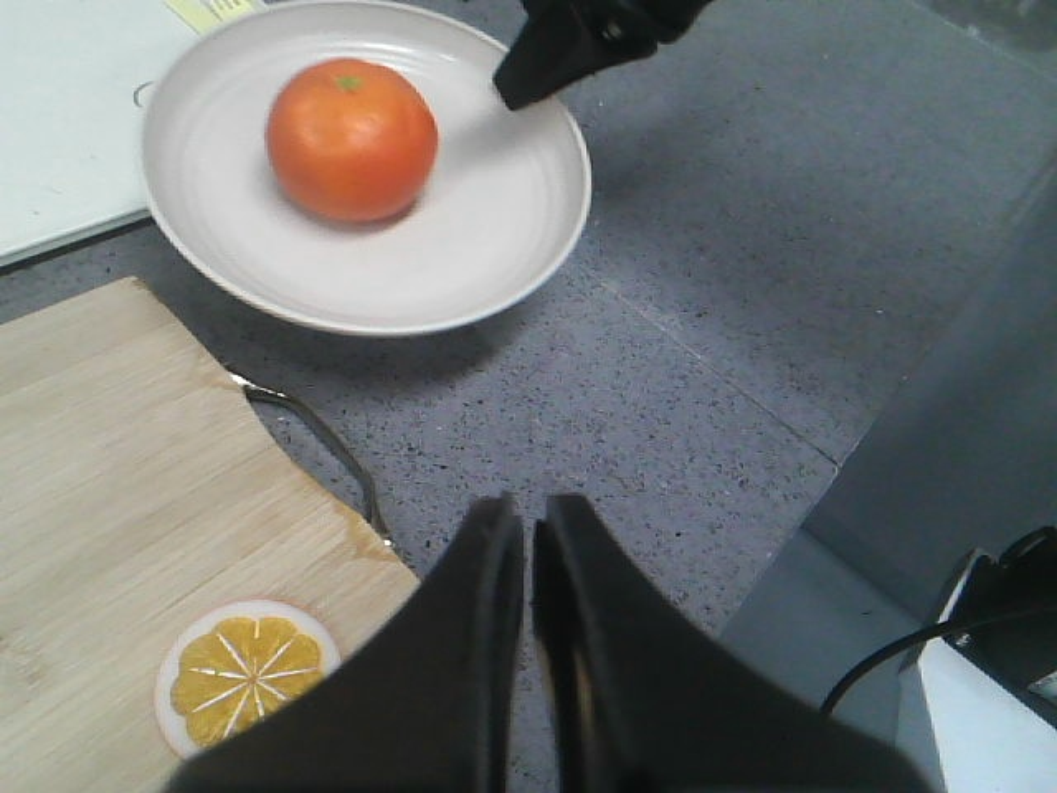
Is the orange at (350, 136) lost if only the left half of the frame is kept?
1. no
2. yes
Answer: 1
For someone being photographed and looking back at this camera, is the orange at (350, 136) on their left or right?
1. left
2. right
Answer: 2
